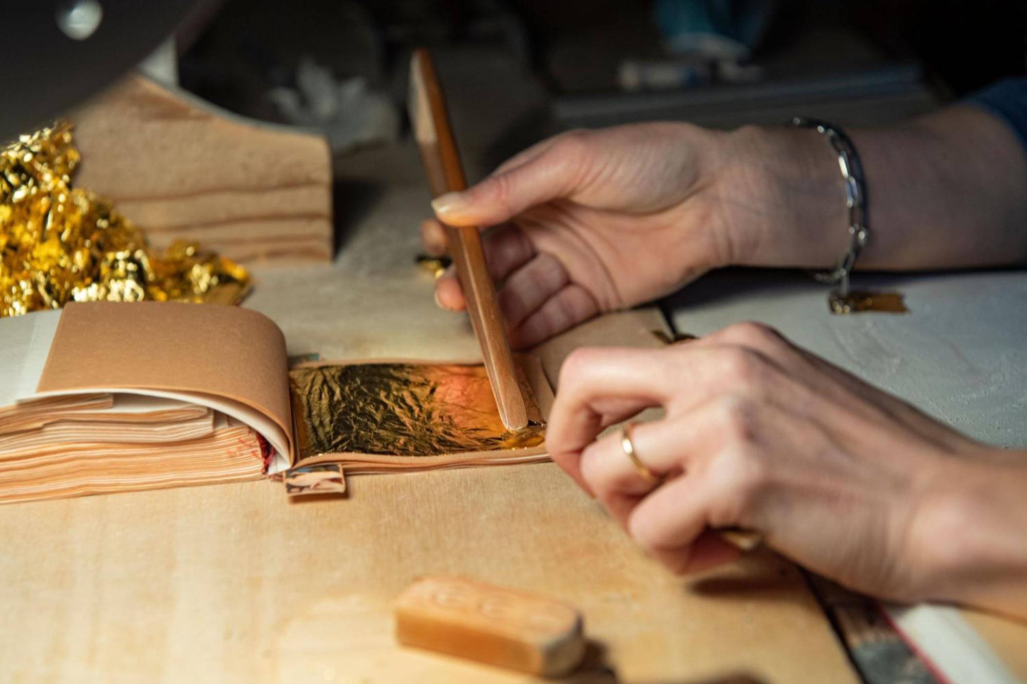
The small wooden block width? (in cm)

2.2 centimeters

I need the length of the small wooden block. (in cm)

5.5 centimeters

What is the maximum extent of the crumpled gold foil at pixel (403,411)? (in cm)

8.9 centimeters

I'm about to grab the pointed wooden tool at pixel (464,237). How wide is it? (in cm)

1.3 centimeters

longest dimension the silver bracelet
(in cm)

7.0 centimeters

